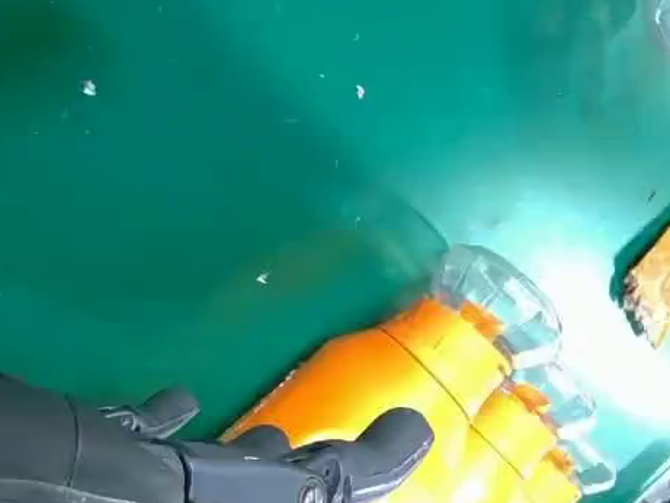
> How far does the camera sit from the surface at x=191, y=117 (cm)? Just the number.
18.7
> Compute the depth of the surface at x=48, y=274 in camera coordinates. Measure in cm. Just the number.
18.4
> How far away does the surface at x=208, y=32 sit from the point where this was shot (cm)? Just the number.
17.8
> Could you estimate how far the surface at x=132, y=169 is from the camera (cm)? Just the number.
18.4
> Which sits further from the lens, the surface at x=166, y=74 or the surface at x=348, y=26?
surface at x=348, y=26
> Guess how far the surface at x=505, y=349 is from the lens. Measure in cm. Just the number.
26.6
